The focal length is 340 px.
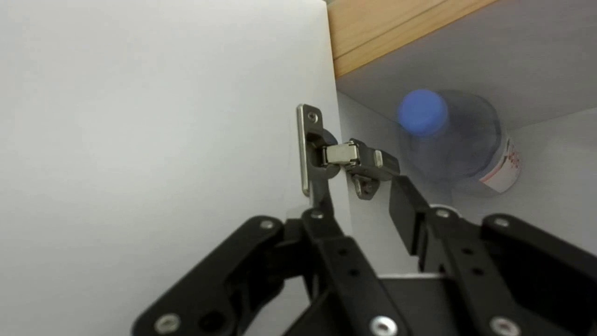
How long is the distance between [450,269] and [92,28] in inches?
6.40

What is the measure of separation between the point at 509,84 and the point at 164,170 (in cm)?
29.6

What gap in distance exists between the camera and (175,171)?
0.502 ft

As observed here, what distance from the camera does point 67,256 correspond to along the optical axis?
0.385 feet

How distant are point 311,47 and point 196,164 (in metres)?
0.136

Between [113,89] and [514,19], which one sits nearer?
[113,89]

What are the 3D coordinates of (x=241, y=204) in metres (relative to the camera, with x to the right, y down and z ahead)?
(-0.030, 0.018, 0.173)

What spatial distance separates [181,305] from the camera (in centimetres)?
8.4

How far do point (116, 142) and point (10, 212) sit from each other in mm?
42

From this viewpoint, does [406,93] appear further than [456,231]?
Yes

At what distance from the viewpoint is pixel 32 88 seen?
4.84 inches

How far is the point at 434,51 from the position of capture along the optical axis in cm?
24.0

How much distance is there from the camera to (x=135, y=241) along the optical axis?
133 millimetres

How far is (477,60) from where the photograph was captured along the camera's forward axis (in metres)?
0.258

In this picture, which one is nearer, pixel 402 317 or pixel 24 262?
pixel 402 317

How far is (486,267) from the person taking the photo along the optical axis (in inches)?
3.60

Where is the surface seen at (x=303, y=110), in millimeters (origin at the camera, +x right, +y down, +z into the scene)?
(2, -37, 221)
